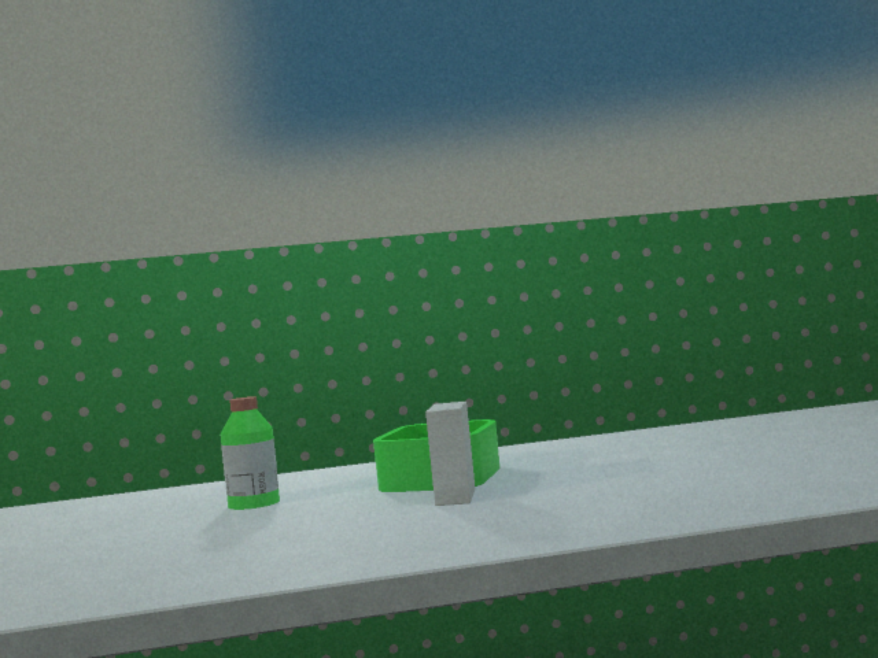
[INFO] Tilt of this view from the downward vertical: 89°
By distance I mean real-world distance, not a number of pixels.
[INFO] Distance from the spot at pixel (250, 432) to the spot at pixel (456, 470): 25 cm
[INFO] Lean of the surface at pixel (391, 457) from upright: 0°
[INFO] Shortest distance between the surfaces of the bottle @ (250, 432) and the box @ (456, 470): 19 cm
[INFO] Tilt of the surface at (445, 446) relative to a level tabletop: 90°
